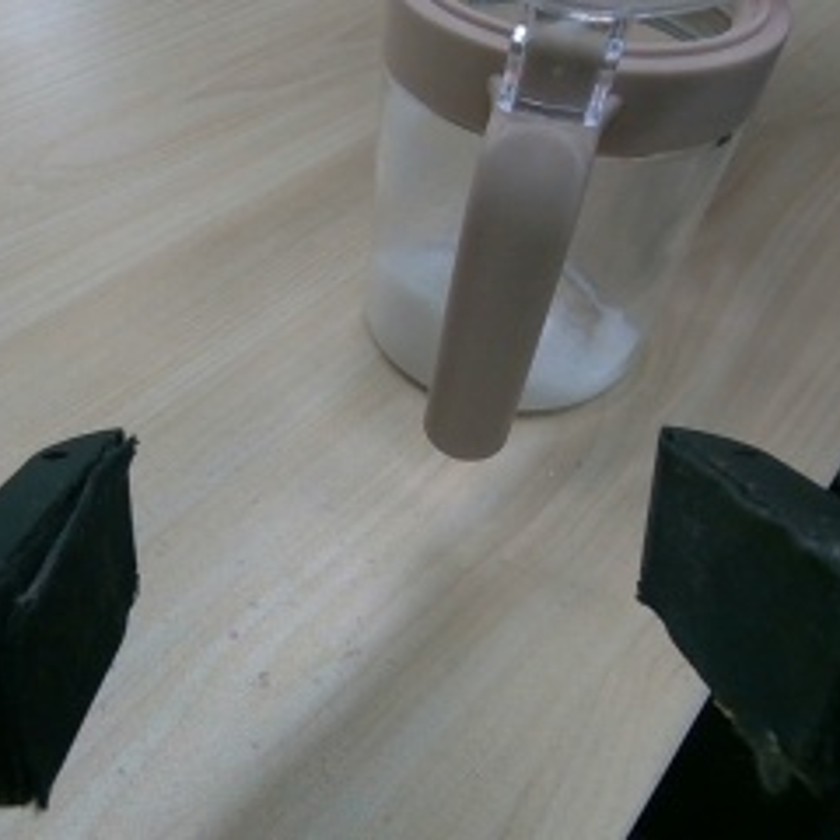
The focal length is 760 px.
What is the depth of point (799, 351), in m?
0.22
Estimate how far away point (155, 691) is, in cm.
14.7
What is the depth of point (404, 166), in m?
0.16
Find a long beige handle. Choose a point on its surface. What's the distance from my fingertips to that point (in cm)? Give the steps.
Where the fingertips would meet: at (397, 470), depth ≈ 11.4 cm
Long beige handle: at (526, 197), depth ≈ 12.1 cm
Forward = object depth - fingertip depth = 12.1 - 11.4 = 0.7 cm
Right of the fingertips ≈ 2.1 cm
Down from the fingertips ≈ -4.3 cm
Total distance = √(forward² + right² + down²) = √(0.7² + 2.1² + (-4.3)²) = 4.8 cm
